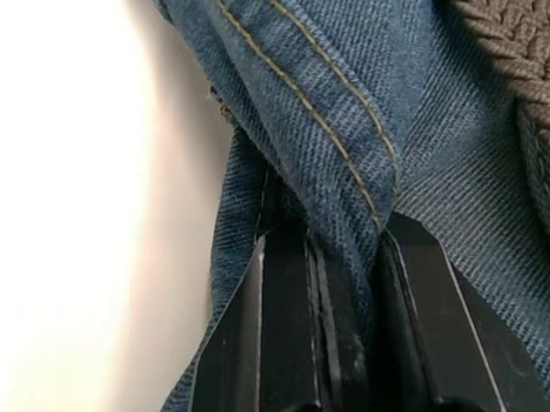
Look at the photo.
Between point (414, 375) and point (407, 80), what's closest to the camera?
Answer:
point (414, 375)
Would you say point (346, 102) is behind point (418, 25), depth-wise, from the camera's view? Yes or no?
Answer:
no
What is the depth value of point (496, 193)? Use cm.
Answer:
10 cm
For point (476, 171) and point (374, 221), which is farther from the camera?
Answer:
point (476, 171)
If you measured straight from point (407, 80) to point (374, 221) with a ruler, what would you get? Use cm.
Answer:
3 cm
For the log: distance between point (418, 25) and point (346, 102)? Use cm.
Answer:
3 cm
